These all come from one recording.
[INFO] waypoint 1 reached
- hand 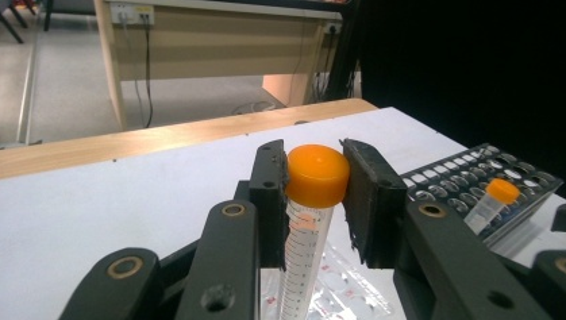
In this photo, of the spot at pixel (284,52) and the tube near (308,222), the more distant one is the spot at pixel (284,52).
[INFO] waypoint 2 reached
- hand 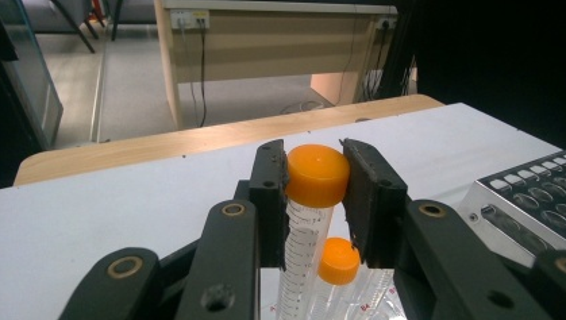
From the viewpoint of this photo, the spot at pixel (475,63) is 47.3 inches away.
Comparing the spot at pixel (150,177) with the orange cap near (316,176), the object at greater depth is the spot at pixel (150,177).
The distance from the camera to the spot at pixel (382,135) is 19.2 inches.
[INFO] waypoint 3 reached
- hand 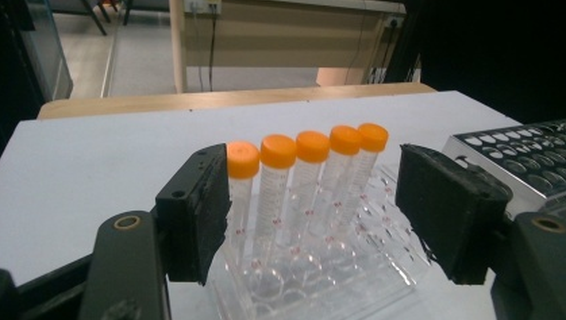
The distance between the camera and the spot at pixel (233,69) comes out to 96.9 inches.
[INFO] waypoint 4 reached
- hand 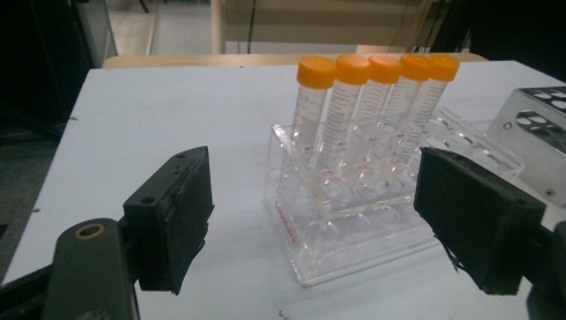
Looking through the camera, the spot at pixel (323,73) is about 6.1 inches away.
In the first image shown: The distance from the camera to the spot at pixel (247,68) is 66.2 inches.
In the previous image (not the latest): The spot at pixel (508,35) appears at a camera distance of 43.1 inches.
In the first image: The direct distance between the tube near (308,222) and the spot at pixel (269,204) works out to 1.2 inches.
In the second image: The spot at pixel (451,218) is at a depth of 2.7 inches.
